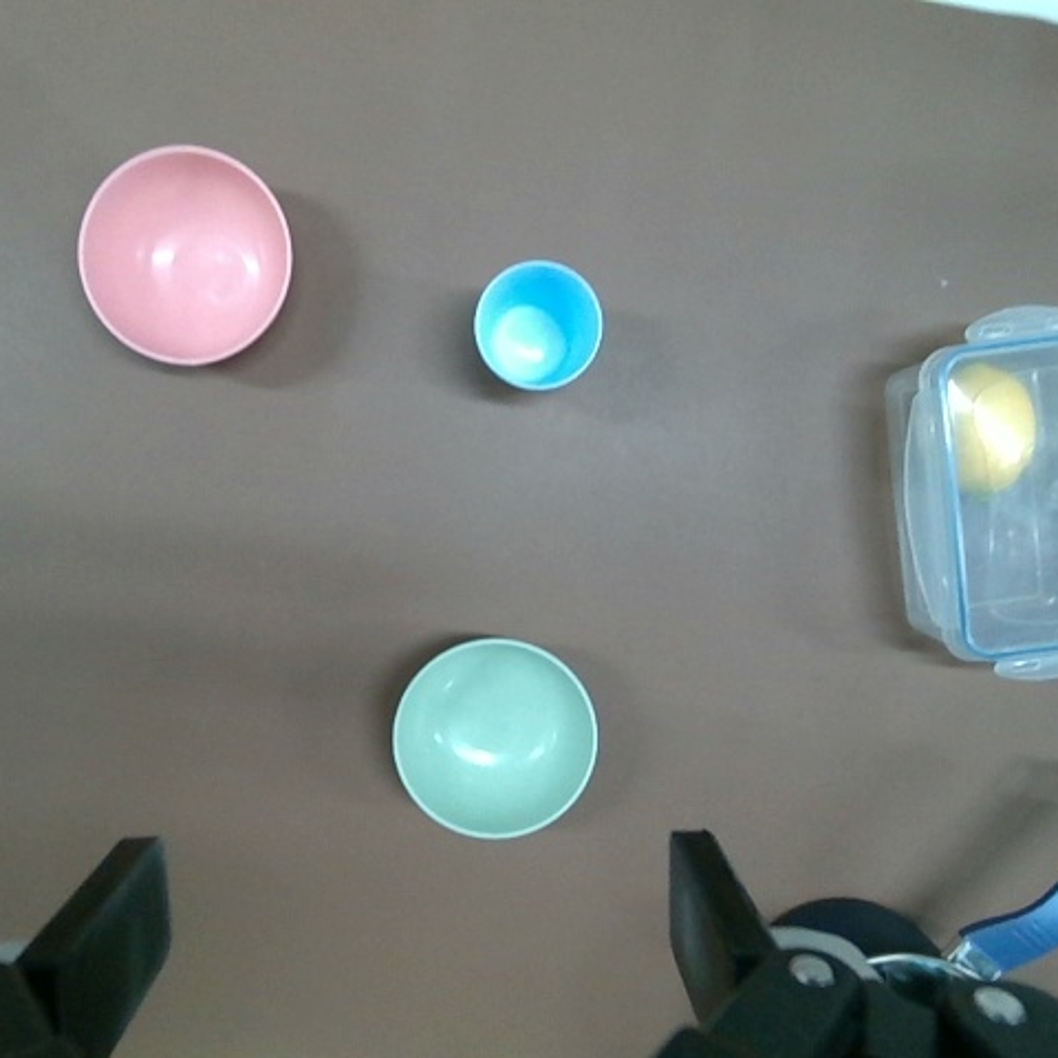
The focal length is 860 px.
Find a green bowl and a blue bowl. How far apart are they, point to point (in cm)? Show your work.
Green bowl: pixel (494, 726), depth ≈ 60.7 cm
Blue bowl: pixel (538, 325), depth ≈ 58.5 cm
Offset across the image ≈ 28.2 cm
Depth offset = 60.7 - 58.5 = 2.2 cm
Straight-line distance = √(offset across the image² + depth offset²) = √(28.2² + 2.2²) = 28.3 cm
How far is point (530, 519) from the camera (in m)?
0.603
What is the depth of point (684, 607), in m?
0.609
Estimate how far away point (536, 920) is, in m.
0.627
